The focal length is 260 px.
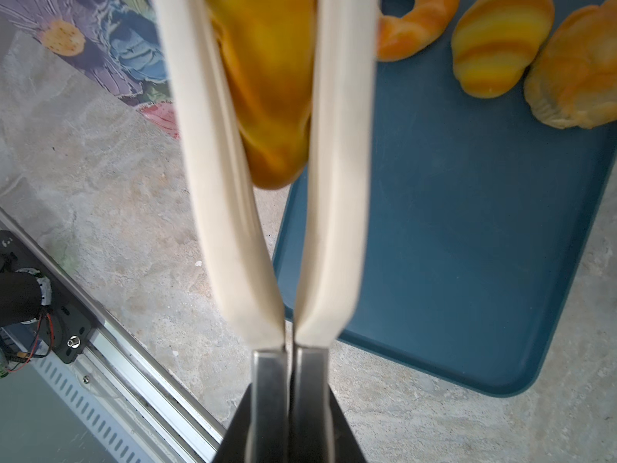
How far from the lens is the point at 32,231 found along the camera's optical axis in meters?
0.335

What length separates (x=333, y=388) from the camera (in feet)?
0.927

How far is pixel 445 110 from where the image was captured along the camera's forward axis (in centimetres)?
28.2

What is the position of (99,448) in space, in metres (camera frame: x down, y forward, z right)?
(0.272, 0.302, -0.280)

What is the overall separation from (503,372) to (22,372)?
0.607 meters

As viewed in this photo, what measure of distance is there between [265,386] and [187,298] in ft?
0.937

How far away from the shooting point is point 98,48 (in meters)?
0.182

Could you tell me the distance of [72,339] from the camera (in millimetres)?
303

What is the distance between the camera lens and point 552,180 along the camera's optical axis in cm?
27.0

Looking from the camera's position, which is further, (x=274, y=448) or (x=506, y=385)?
(x=506, y=385)

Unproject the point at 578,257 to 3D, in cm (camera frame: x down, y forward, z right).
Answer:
(2.2, 25.5, 23.6)

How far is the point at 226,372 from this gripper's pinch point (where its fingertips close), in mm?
247

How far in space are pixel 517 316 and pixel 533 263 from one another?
0.160ft

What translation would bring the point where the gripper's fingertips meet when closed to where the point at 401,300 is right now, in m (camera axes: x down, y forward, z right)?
(0.012, 0.186, 0.105)

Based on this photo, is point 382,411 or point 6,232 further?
point 6,232

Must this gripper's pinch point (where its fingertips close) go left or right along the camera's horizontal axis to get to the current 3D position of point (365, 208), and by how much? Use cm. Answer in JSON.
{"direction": "right", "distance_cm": 2.4}

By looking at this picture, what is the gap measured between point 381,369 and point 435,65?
296 millimetres

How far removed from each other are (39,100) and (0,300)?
0.861 feet

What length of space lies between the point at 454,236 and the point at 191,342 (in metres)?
0.316

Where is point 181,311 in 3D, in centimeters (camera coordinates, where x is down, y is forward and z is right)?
(9.5, 30.6, -16.0)

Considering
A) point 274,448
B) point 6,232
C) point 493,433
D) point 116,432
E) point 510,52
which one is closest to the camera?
point 274,448

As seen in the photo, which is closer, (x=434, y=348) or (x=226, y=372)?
(x=434, y=348)

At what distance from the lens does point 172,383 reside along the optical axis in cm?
30.2

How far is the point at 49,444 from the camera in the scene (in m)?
0.310

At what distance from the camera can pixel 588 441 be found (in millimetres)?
259

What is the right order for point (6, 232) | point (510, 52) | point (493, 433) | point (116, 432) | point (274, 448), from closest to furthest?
point (274, 448) < point (510, 52) < point (493, 433) < point (116, 432) < point (6, 232)

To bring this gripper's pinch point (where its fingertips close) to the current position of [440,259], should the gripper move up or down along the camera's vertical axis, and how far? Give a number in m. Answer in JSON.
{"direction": "up", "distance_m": 0.029}
